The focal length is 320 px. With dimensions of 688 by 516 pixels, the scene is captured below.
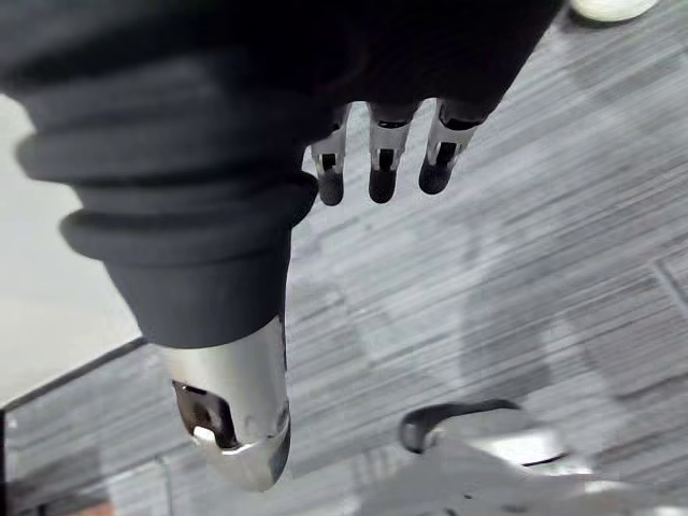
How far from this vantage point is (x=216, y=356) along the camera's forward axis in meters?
0.073

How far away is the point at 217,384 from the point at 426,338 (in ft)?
1.674

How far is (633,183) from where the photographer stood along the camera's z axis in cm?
51.7

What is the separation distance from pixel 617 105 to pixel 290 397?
30.22 inches

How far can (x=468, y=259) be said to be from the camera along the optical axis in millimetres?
559

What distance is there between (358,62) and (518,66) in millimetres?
49

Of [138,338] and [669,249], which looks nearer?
[669,249]

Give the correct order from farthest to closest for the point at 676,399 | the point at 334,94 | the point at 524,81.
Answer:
1. the point at 524,81
2. the point at 676,399
3. the point at 334,94

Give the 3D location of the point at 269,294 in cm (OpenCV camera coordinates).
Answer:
(-1.5, 0.5, 7.2)

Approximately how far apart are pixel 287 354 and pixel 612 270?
0.550 m

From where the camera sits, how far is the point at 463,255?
56.3cm

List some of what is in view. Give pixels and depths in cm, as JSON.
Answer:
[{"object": "floor", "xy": [538, 268], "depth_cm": 52.5}]

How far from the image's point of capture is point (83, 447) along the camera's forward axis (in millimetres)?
690

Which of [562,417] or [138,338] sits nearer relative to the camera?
[562,417]

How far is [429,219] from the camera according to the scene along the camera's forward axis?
23.50 inches

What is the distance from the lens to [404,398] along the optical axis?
0.531 m

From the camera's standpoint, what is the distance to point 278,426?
9.7 cm

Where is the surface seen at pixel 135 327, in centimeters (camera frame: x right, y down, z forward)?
(-47.3, 13.5, 76.6)
